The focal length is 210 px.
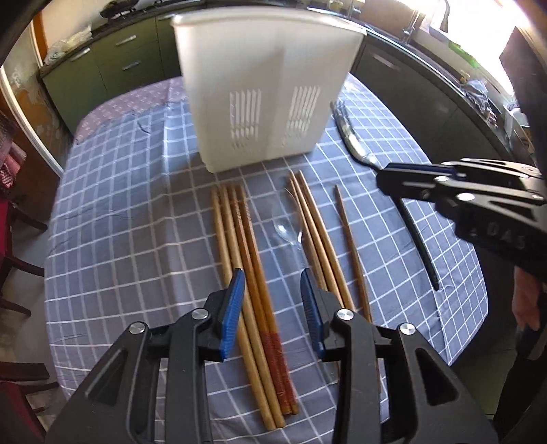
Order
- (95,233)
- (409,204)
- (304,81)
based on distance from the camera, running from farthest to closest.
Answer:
(409,204) → (95,233) → (304,81)

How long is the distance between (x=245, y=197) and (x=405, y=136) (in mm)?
305

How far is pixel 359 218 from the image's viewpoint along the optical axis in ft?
0.687

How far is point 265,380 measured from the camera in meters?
0.135

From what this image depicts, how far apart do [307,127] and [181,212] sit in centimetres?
15.1

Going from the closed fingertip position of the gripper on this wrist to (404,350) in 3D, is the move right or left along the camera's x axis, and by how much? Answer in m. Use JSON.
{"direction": "right", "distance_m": 0.046}

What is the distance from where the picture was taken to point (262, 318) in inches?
6.23

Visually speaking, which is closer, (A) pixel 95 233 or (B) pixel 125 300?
(B) pixel 125 300

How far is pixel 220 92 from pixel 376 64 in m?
0.769

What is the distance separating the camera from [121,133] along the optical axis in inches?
9.08

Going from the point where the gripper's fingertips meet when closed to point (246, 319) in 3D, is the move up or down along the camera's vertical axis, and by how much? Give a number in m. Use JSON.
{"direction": "down", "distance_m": 0.042}

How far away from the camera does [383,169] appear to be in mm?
123

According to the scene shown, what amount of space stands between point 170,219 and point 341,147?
0.221 meters

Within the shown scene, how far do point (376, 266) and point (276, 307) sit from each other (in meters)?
0.108

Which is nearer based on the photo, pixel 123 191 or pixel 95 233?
pixel 95 233

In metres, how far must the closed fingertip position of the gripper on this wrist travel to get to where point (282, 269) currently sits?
0.050

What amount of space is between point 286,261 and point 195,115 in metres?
0.143

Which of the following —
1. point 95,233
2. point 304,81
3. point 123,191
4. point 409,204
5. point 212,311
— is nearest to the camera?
point 212,311

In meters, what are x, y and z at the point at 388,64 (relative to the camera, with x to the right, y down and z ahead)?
(0.411, -0.563, 0.493)

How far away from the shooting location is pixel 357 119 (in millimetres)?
287

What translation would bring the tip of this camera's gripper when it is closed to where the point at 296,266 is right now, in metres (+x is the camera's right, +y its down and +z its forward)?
(0.022, 0.003, 0.051)

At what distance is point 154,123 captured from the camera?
24.1cm

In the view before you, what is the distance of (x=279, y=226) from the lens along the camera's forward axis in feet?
0.641

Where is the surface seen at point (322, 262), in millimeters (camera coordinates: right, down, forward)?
(45, 35, 182)

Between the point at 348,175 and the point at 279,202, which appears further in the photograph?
the point at 348,175

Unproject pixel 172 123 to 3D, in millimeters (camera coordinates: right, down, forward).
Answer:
(-135, -138, 242)

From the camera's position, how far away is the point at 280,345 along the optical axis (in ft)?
0.489
